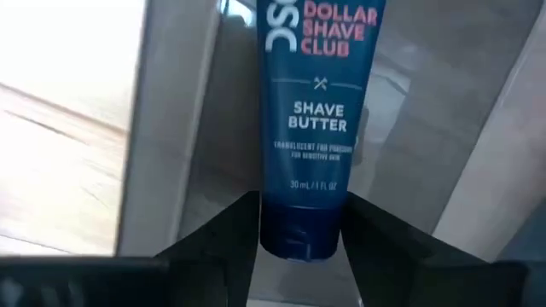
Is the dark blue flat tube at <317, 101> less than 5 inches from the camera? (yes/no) Yes
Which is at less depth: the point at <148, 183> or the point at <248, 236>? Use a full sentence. Checking the point at <148, 183> against the point at <248, 236>, the one with less depth is the point at <248, 236>.
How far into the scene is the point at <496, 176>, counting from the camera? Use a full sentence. Seen from the camera, the point at <496, 176> lies at a depth of 5.6 inches.
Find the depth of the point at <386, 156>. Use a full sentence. Relative to the camera, the point at <386, 156> sits at a depth of 5.1 inches.
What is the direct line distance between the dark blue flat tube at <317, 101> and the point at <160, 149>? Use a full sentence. The distance of the dark blue flat tube at <317, 101> from the point at <160, 149> is about 2.8 inches.
